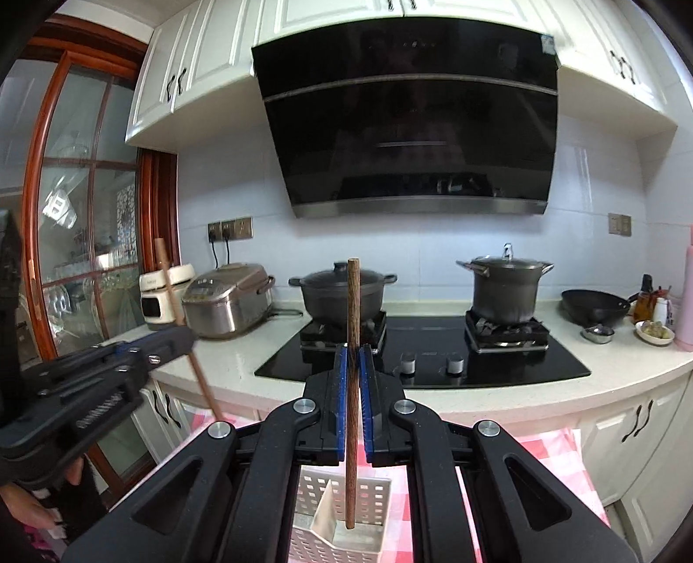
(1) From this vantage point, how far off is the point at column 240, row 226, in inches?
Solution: 43.6 in.
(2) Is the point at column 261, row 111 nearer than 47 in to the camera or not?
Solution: Yep.
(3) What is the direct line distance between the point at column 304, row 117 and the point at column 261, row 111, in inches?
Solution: 12.7 in.
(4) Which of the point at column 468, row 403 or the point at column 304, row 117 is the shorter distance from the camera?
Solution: The point at column 468, row 403.
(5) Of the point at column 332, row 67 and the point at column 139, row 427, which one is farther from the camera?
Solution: The point at column 139, row 427.
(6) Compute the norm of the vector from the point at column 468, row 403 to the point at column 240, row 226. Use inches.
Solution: 42.4 in.
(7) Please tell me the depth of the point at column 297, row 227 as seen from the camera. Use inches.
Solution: 41.5 in.
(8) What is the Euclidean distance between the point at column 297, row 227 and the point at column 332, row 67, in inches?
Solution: 24.6 in.
